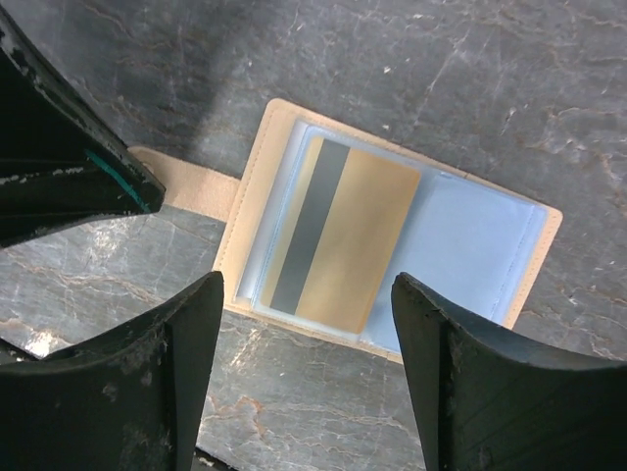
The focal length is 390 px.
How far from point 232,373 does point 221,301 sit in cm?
7.5

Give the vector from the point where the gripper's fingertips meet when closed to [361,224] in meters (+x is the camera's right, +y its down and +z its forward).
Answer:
(0.026, -0.024, 0.037)

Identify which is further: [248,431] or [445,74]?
[248,431]

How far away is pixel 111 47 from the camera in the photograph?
16.9 centimetres

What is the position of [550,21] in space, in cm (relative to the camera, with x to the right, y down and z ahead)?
(11.3, -10.3, 18.1)

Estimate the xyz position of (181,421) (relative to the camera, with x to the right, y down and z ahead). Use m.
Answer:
(-0.034, 0.049, 0.101)

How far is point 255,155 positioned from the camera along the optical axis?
7.08 inches

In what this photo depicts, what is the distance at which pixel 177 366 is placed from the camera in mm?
98

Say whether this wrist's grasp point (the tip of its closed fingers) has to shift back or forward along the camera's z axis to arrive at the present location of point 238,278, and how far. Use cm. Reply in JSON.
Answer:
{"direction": "forward", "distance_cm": 4.4}

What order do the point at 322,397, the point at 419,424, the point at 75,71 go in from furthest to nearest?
the point at 322,397 → the point at 75,71 → the point at 419,424

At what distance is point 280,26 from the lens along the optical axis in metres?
0.17

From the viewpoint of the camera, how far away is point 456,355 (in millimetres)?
86

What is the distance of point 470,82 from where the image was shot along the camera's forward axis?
0.18 m

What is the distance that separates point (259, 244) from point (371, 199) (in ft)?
0.19

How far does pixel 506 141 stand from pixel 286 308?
0.455ft

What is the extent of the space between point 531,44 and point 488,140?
4.8 centimetres

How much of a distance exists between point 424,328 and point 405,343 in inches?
0.96

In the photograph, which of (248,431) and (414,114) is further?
(248,431)

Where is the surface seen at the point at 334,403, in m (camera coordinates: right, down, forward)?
(0.013, 0.092, 0.212)

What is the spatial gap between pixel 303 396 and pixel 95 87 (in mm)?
185

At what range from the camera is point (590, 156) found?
7.69 inches

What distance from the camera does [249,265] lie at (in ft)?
0.63

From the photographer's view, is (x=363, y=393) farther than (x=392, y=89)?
Yes

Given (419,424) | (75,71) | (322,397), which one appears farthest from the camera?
(322,397)

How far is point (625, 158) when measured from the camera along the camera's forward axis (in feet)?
0.65

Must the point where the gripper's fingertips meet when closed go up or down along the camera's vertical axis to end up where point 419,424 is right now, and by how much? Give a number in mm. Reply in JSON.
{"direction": "down", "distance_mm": 39}

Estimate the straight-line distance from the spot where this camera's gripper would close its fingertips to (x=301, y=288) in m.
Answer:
0.05
